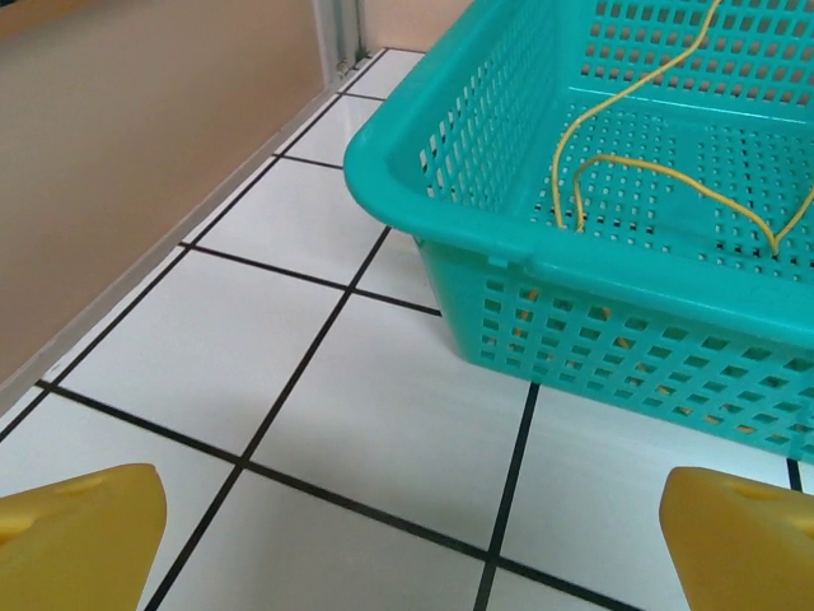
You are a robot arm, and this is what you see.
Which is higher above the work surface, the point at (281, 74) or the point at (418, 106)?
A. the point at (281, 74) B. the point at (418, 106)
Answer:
B
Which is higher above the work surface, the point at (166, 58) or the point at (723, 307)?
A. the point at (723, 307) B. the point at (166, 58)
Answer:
A
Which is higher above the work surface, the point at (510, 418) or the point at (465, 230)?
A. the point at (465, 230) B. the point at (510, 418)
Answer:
A
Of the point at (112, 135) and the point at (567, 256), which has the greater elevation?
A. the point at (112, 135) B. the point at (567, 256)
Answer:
B
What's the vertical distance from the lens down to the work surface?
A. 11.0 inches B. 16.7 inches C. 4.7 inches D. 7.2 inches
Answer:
D
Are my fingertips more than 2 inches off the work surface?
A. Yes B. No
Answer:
A
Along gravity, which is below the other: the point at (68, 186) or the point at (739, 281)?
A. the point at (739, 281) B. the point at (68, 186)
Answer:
B
